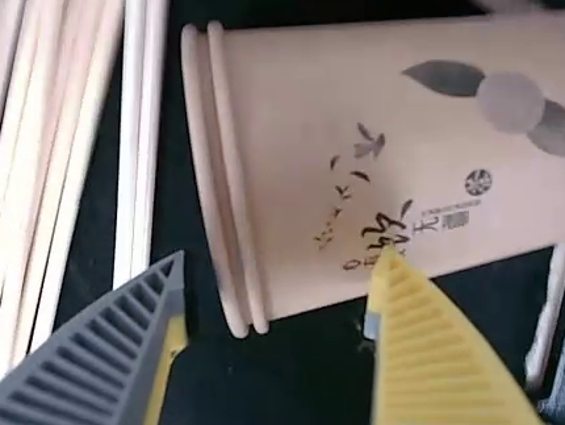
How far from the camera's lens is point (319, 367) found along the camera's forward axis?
0.643 ft

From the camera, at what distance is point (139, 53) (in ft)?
0.560

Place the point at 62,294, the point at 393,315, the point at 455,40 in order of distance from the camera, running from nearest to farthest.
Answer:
the point at 393,315 < the point at 455,40 < the point at 62,294

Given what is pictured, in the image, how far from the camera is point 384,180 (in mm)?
131

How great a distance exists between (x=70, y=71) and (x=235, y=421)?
4.92 inches

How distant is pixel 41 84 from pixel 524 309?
0.160 m

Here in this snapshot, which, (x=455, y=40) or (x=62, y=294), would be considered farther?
(x=62, y=294)

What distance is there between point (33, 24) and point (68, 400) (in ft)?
0.414

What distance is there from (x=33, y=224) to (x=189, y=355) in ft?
0.219

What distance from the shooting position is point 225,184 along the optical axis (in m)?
0.123

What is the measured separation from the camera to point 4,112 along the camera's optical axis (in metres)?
0.181

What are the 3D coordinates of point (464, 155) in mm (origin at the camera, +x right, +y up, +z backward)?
(39, 12, -135)

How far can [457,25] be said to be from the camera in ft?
0.464

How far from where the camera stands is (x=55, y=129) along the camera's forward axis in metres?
0.180

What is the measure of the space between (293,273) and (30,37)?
0.362 ft

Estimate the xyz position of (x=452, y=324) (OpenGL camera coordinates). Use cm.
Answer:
(2.9, -1.9, -10.8)

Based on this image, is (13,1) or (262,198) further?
(13,1)

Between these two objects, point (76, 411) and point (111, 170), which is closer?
point (76, 411)

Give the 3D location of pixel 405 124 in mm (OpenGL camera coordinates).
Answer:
(26, 19, -130)

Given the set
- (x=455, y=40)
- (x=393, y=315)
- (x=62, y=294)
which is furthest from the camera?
(x=62, y=294)

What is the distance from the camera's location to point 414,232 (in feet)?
0.445

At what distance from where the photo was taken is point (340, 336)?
193 mm

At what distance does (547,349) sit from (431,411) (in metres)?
0.116
